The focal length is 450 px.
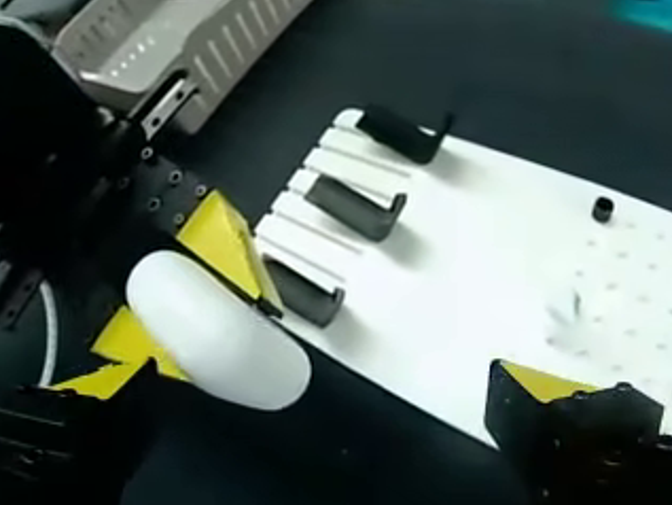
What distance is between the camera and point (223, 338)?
0.332ft

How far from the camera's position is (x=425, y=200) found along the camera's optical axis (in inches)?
10.62

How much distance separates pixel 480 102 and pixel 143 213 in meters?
0.250

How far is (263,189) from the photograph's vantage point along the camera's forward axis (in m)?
0.330

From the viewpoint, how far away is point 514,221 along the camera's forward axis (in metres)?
0.244

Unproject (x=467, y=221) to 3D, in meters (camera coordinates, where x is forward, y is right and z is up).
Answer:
(0.254, 0.077, 0.017)

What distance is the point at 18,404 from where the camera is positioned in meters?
0.066

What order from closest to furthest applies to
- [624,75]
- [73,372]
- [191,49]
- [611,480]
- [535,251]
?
[611,480]
[535,251]
[624,75]
[73,372]
[191,49]

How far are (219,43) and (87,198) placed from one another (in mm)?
272

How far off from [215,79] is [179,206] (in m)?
0.292

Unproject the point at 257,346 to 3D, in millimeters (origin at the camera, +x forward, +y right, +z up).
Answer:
(106, -19, -23)

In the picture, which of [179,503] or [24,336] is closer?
[179,503]

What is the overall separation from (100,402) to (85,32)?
2.106ft

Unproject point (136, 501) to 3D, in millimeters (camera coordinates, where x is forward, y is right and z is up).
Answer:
(249, -132, -174)

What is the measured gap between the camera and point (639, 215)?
216mm

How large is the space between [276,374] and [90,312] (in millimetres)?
67

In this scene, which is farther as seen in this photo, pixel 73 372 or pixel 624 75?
pixel 73 372

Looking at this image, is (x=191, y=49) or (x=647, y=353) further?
(x=191, y=49)

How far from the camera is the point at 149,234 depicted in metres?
0.136

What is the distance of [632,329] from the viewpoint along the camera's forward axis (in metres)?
0.194

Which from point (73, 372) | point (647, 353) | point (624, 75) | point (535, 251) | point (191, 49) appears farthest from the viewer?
point (191, 49)

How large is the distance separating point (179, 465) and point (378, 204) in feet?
0.681

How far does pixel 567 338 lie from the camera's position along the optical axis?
207mm
